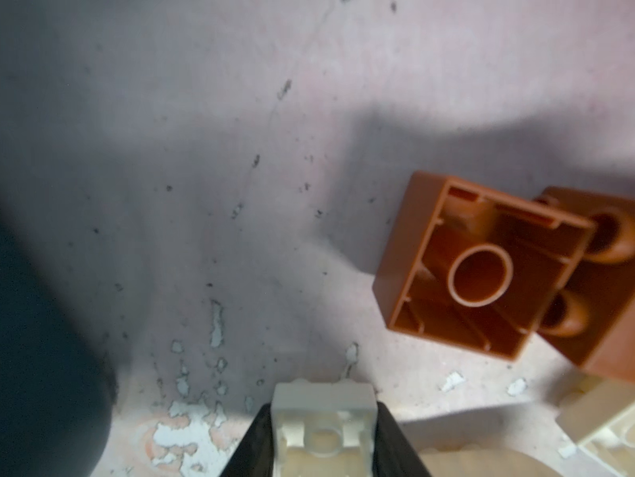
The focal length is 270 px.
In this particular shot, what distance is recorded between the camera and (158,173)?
0.071 m

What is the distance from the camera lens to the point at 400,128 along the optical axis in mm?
67

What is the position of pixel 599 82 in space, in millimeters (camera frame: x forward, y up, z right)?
(63, 34, 65)

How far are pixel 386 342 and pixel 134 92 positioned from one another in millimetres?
93

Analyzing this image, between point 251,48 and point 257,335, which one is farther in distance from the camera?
point 257,335

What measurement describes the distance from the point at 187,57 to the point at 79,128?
0.105 feet

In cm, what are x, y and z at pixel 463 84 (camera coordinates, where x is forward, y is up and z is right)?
(6.4, 3.4, 3.4)

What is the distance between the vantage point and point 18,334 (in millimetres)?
67

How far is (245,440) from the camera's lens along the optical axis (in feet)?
0.237

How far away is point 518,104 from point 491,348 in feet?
0.178

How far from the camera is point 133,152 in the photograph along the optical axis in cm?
7.0

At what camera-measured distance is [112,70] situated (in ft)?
0.213

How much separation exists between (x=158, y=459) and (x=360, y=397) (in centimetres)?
8.6

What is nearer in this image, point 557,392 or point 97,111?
point 97,111

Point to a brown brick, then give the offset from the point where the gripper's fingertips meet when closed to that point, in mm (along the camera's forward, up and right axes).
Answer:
(482,268), offset (-33, 50, 35)

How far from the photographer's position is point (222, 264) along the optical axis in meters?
0.078

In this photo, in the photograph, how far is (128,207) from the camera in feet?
0.241
